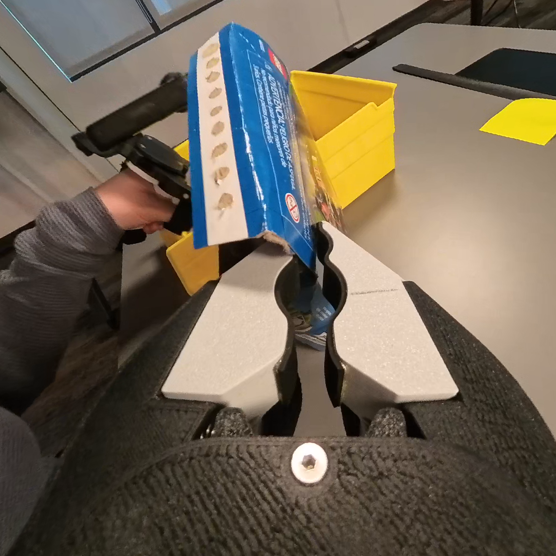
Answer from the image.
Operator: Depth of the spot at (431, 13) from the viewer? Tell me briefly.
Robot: The camera is 238 centimetres from the spot at (431, 13).
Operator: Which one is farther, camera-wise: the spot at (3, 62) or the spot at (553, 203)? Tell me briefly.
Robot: The spot at (3, 62) is further.
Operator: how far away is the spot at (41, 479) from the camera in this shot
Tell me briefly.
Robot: Estimated at 26 centimetres.
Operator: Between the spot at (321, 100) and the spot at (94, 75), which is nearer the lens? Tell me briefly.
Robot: Looks like the spot at (321, 100).
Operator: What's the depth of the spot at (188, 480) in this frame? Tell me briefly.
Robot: Roughly 5 centimetres.
